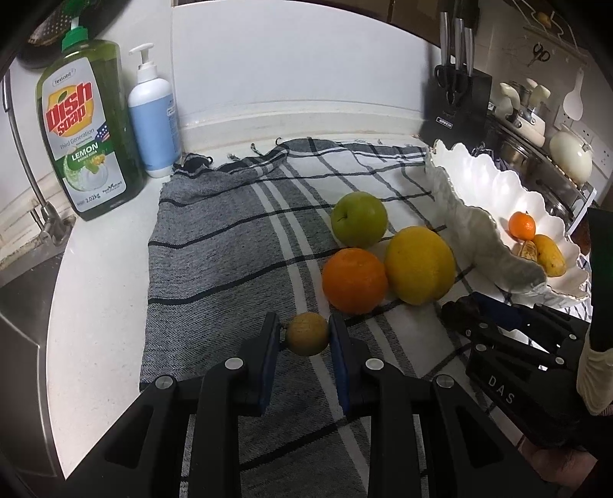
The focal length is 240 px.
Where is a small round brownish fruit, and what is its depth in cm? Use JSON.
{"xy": [307, 331], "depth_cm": 10.7}
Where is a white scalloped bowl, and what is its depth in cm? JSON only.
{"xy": [477, 197], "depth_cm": 28.4}
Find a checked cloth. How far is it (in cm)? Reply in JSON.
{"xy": [241, 244], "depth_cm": 19.8}
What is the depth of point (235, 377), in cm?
6.9
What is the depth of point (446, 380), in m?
0.061
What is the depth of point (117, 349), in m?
0.126
